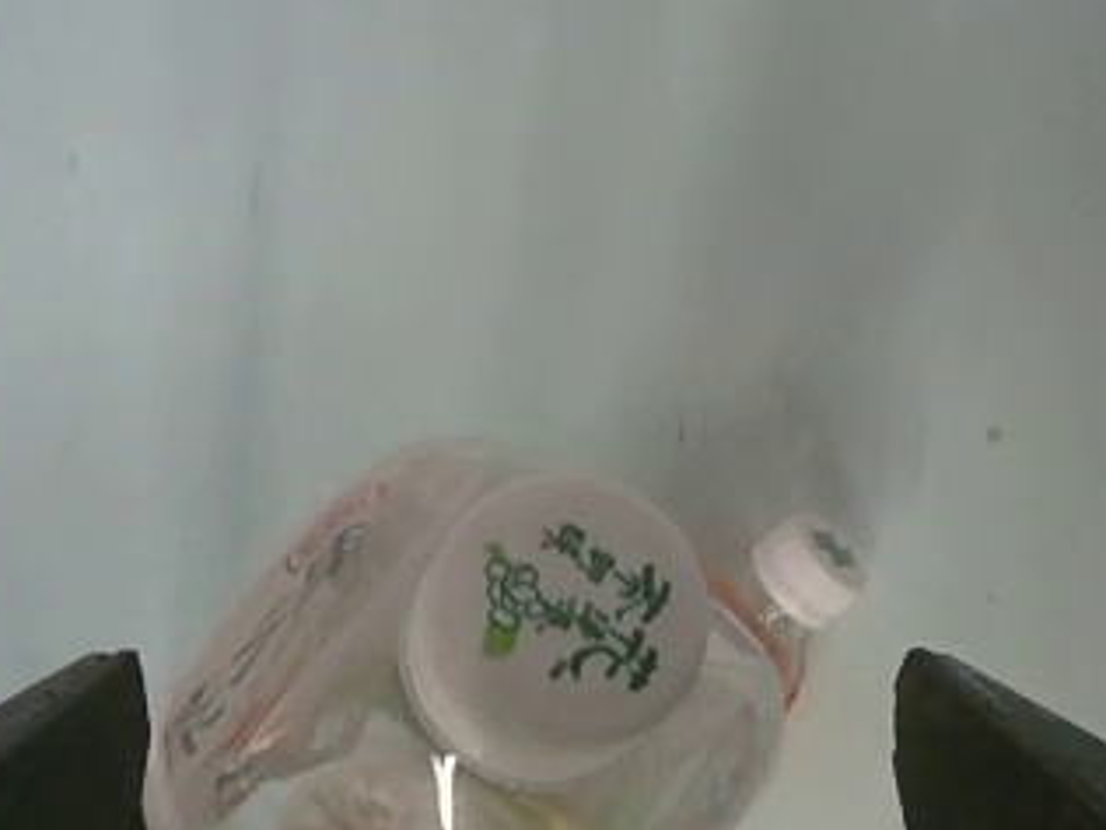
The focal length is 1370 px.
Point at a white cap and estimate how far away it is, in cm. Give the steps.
Pixel: (561, 614)
Edge pixels: (440, 741), (662, 518)
Span in pixels = √((662 − 440)² + (741 − 518)²) = 315 px
Real span ≈ 3.3 cm
Distance = focal length × real span / span in pixels = 1370 × 3.3 / 315 = 14.4 cm
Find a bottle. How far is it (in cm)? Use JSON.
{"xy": [477, 733], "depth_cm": 14.1}
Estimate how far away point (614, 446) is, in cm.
47.2
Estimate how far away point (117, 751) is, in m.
0.142
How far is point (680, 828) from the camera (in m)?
0.182
